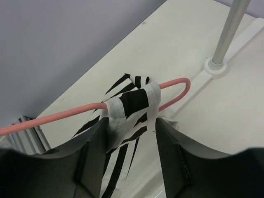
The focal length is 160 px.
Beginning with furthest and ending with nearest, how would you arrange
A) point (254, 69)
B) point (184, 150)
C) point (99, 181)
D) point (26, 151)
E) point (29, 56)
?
point (26, 151)
point (29, 56)
point (254, 69)
point (99, 181)
point (184, 150)

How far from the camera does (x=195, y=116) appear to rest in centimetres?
40.6

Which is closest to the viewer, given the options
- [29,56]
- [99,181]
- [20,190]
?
[20,190]

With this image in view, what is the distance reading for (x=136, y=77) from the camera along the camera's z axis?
1.591 feet

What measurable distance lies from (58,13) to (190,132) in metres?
0.457

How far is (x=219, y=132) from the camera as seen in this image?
1.241 ft

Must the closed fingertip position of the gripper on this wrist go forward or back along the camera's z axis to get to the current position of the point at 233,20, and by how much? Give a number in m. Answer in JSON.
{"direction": "forward", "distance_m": 0.125}

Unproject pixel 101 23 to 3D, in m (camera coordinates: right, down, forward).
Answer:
(-0.105, -0.251, 0.521)

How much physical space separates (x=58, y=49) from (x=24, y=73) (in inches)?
4.69

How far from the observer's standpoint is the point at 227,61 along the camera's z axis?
42.3cm

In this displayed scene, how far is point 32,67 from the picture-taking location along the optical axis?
0.472m

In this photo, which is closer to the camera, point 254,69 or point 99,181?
point 99,181

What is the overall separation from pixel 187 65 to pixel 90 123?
328 mm

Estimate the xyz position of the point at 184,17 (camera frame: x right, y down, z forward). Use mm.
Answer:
(169, -273, 528)

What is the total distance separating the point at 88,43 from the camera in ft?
1.771

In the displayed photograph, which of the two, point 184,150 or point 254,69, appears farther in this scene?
point 254,69

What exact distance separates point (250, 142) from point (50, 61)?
57.9 centimetres

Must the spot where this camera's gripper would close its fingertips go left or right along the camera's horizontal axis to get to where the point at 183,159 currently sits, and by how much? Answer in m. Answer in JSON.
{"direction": "right", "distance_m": 0.023}

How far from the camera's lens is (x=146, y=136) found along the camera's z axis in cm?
42.0

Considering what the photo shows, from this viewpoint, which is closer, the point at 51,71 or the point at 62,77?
the point at 51,71

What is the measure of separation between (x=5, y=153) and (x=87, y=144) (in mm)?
52

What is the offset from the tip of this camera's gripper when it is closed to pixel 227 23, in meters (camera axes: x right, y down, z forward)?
(0.171, -0.159, 0.139)

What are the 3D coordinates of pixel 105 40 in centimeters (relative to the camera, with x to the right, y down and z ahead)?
(-10.3, -21.4, 57.6)

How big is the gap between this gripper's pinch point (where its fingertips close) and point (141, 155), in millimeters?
284

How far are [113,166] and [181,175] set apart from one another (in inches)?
14.82

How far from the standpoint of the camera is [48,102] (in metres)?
0.594

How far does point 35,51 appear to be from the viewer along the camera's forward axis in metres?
0.447
